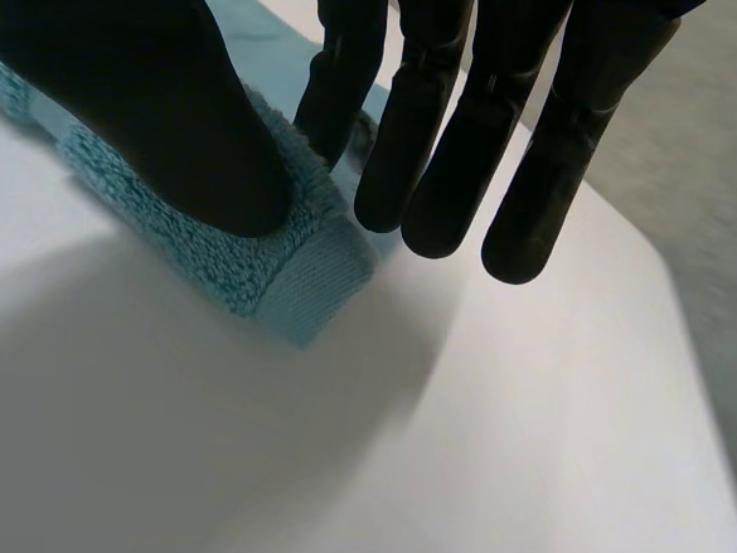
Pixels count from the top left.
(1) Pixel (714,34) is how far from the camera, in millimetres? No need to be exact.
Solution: 484 mm
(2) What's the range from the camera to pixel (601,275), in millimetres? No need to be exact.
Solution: 375 mm
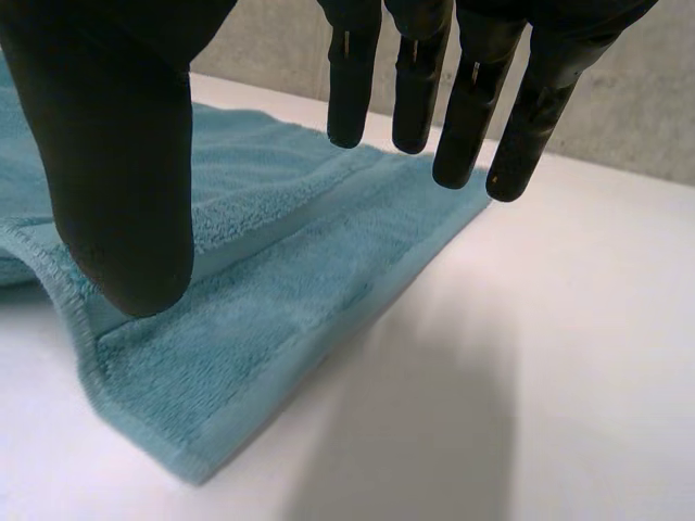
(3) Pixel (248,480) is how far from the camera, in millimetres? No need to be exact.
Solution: 151 mm
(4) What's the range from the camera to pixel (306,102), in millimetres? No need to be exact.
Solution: 708 mm
